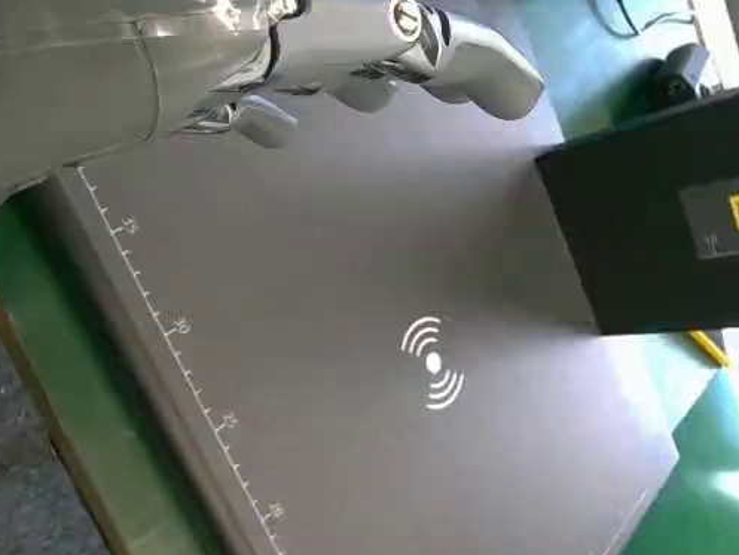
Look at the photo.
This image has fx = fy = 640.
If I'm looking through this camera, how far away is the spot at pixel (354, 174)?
Around 13.3 in.
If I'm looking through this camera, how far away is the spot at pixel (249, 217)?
Around 11.6 in.
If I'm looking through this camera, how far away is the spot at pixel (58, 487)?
Around 35.1 in.
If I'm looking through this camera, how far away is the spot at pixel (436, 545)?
Around 13.2 in.
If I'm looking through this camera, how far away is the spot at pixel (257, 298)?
Around 11.5 in.
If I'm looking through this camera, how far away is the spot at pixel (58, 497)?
Around 35.0 in.
